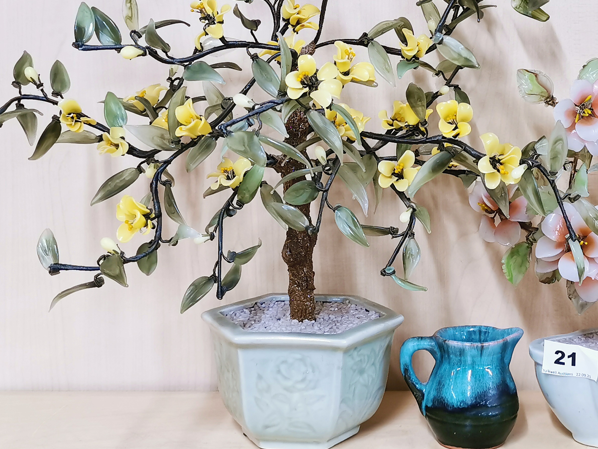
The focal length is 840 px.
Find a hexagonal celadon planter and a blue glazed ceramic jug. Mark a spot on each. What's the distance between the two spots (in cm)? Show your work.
Hexagonal celadon planter: pixel (302, 377), depth ~ 63.7 cm
Blue glazed ceramic jug: pixel (466, 385), depth ~ 64.6 cm
Difference in the image plane ~ 12.6 cm
Depth difference = 64.6 - 63.7 = 0.9 cm
Distance = sqrt(difference in the image plane**2 + depth difference**2) = sqrt(12.6**2 + 0.9**2) = 12.6 cm
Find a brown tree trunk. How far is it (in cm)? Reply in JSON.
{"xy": [298, 238], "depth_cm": 67.7}
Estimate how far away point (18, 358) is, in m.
0.788
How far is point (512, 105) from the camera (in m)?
0.774
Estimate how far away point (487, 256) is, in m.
0.776
